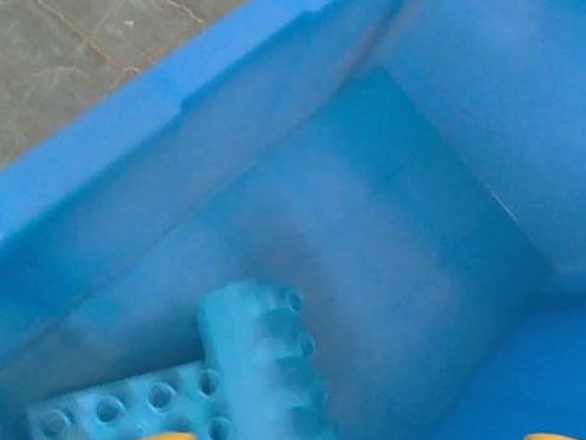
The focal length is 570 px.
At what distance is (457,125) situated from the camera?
23.7cm

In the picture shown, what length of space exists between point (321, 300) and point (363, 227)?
35 millimetres

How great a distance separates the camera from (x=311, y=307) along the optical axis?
0.739 ft

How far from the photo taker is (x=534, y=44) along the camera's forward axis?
18.0cm

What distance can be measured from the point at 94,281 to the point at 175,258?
1.35 inches

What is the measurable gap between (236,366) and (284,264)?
0.052 m

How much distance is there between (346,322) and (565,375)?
0.277 feet

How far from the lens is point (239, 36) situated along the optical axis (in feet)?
0.405

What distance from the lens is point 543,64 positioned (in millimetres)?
183

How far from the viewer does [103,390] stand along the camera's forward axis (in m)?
0.187

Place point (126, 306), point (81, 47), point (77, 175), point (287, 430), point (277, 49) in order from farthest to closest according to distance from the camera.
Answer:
1. point (81, 47)
2. point (126, 306)
3. point (287, 430)
4. point (277, 49)
5. point (77, 175)

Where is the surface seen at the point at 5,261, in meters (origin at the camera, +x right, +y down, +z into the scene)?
(-0.056, 0.008, 0.117)

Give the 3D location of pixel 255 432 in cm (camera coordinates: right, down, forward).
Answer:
(-1.2, 6.9, 18.2)

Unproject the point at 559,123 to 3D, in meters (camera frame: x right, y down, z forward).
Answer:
(0.094, -0.034, 0.194)

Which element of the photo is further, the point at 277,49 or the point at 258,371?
the point at 258,371

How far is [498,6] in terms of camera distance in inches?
7.15

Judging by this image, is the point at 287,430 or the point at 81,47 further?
the point at 81,47

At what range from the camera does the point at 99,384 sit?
206mm

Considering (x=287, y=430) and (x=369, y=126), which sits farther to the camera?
(x=369, y=126)

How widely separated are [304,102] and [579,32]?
92mm

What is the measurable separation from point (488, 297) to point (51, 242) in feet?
0.593

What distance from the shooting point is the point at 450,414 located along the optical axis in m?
0.221

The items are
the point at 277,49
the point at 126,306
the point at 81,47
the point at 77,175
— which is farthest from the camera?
the point at 81,47
